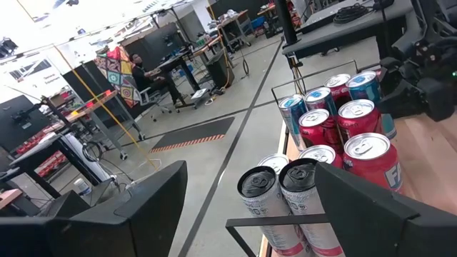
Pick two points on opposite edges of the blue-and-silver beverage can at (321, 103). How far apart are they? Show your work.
True span ~ 4.9 cm
Edges: (307, 108), (332, 100)
Apparent span = sqrt((332 - 307)**2 + (108 - 100)**2) = 26 px
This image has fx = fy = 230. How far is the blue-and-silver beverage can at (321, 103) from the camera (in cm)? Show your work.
Depth = focal length * true span / apparent span = 230 * 4.9 / 26 = 43.3 cm
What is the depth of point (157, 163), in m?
3.154
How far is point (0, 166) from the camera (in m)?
2.451
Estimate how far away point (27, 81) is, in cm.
439.7
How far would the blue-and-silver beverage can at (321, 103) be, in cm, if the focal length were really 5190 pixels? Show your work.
Depth = focal length * true span / apparent span = 5190 * 4.9 / 26 = 978.1 cm
